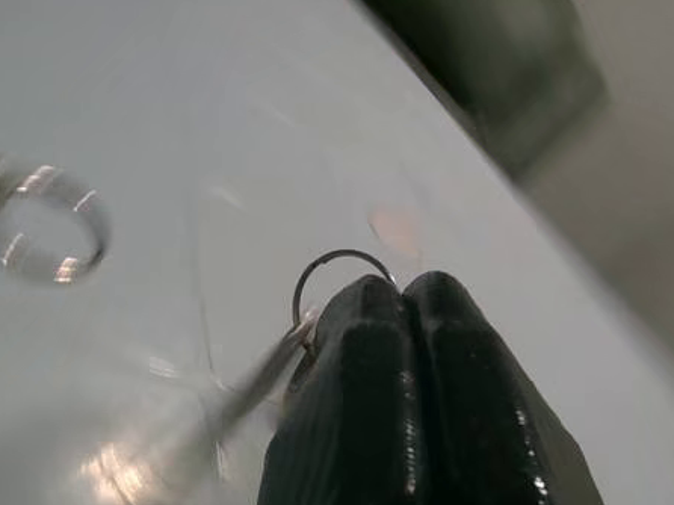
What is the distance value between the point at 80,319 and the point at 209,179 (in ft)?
0.39

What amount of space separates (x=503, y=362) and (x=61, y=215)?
0.18 metres

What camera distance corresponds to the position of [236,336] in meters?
0.23

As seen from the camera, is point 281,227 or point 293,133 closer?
point 281,227

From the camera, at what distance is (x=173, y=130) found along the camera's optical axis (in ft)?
0.99

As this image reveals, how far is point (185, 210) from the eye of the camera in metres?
0.26

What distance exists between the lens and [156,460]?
0.579 ft

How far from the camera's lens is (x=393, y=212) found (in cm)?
42.0

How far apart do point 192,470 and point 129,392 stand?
0.03m

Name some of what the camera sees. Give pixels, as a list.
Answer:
- thin key ring (339, 269)

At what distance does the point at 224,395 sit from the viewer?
20.9 centimetres

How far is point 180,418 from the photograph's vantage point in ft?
0.63

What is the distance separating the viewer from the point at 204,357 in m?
0.21

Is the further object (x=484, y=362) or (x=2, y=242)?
(x=2, y=242)

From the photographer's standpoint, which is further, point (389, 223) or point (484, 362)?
point (389, 223)

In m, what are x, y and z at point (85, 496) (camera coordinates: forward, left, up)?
(0.156, 0.065, -0.063)

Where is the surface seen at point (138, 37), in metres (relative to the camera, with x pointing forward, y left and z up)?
(0.340, 0.110, 0.118)

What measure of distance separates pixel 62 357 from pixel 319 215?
0.613ft
